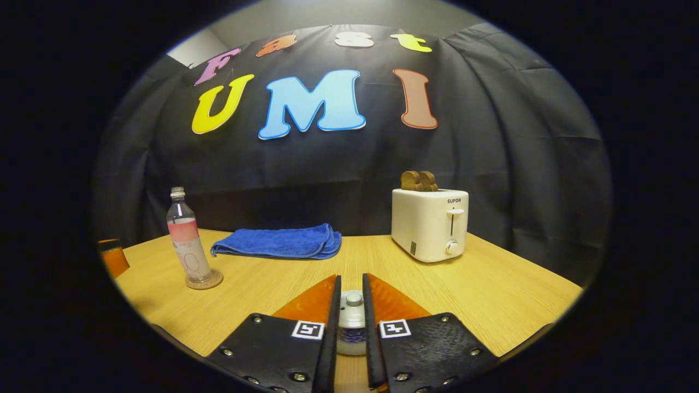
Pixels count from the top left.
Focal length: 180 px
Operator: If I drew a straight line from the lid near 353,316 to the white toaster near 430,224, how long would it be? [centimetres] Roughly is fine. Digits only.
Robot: 28
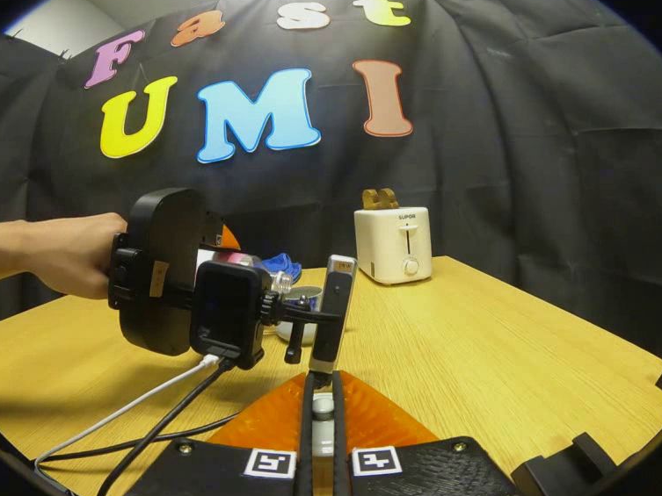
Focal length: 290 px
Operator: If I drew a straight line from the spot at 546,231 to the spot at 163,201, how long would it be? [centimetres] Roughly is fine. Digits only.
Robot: 81
